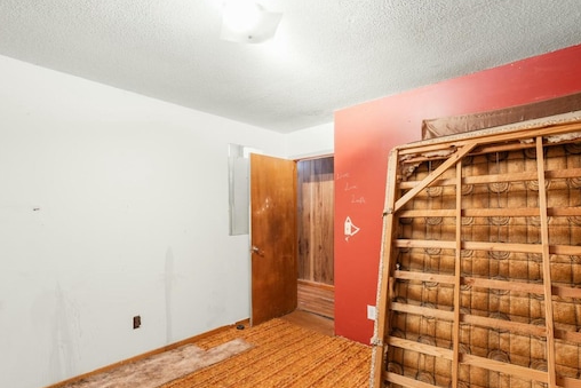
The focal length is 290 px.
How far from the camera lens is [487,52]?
2044 mm

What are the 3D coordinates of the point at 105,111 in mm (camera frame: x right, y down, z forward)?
(-1601, -701, 2573)

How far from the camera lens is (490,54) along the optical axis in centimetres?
207

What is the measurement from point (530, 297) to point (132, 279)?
2955mm

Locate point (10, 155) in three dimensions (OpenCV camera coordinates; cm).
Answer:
(-199, -27, 209)

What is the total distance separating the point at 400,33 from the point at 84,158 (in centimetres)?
254

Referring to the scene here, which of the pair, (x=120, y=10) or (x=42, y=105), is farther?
(x=42, y=105)

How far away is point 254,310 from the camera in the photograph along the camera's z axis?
3375mm

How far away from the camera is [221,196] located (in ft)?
11.1

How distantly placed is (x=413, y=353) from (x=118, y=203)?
2611 millimetres

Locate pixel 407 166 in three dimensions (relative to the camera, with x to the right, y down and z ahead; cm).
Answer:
(81, -18, 202)

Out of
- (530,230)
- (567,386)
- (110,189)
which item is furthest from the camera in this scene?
(110,189)

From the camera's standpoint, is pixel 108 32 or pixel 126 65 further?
pixel 126 65

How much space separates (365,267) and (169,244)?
1.97 meters

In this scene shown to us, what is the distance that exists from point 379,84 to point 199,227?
2.26 m

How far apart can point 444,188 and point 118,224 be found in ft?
8.66

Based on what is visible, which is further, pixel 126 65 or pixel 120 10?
pixel 126 65

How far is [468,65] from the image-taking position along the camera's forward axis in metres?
2.23

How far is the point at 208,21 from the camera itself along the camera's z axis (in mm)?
1702

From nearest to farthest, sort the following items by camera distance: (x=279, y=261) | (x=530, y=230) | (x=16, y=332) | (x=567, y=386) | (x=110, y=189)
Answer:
(x=567, y=386), (x=530, y=230), (x=16, y=332), (x=110, y=189), (x=279, y=261)

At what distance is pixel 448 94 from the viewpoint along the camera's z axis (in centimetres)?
244

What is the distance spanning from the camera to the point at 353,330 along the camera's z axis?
113 inches

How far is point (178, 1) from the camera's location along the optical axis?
5.10 ft
